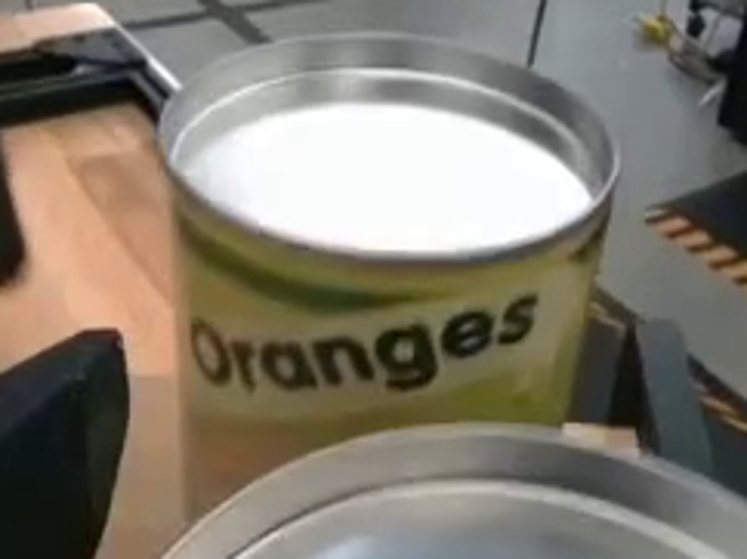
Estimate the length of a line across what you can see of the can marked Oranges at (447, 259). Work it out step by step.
True size ≈ 5.9 cm
Endpoints: (175, 280), (603, 247)
Apparent size = sqrt((603 - 175)^2 + (280 - 247)^2) = 429 px
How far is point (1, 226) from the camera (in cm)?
17.5
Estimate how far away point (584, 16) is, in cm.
325.1
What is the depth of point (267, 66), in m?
0.159
